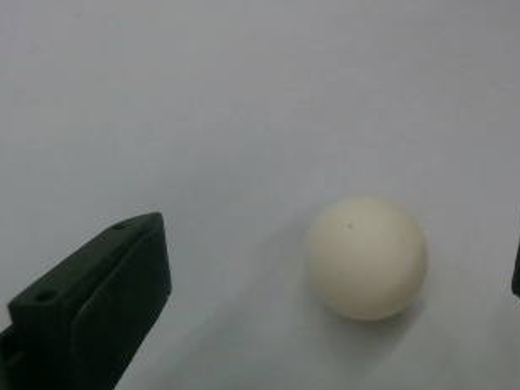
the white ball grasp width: 3.6 cm
